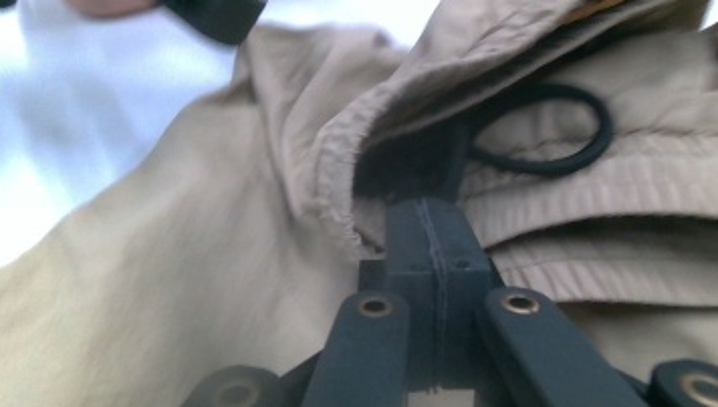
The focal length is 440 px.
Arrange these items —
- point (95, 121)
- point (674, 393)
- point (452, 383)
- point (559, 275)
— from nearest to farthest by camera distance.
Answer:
point (674, 393)
point (452, 383)
point (559, 275)
point (95, 121)

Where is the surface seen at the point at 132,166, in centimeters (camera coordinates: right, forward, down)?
(-10.6, 21.1, -1.7)

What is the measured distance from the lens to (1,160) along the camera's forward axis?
0.716ft

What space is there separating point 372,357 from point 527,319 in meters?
0.026

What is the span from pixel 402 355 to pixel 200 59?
0.248 metres

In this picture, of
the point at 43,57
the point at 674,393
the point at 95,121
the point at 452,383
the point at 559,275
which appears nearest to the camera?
the point at 674,393

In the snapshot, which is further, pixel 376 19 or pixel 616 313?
pixel 376 19

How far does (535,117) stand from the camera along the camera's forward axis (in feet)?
0.538

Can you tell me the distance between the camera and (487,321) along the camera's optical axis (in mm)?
70

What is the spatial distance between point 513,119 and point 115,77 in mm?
219

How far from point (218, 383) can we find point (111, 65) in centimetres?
25.9

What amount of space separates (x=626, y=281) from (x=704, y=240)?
0.030 meters

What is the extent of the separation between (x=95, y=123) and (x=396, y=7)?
19.1 centimetres

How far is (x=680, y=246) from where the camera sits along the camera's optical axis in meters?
0.148

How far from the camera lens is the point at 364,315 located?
6.9 cm

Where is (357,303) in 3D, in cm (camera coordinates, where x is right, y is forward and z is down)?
(0.0, 7.2, 1.6)

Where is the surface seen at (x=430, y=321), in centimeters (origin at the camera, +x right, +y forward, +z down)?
(1.3, 8.0, 2.2)

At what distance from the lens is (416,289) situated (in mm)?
79

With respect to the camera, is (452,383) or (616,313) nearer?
(452,383)

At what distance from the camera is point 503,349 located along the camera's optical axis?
6.3cm

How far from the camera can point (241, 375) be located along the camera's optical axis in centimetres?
6.2

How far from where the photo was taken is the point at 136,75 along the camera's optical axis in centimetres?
25.4

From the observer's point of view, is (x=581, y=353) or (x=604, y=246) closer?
(x=581, y=353)
